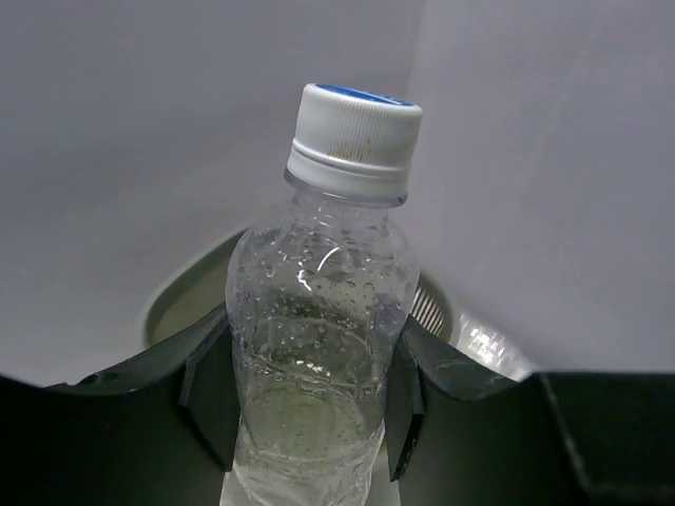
### How far does the larger pale-labelled bottle at (324, 273) lie from the point of view of this shot? (in millimeters)
105 mm

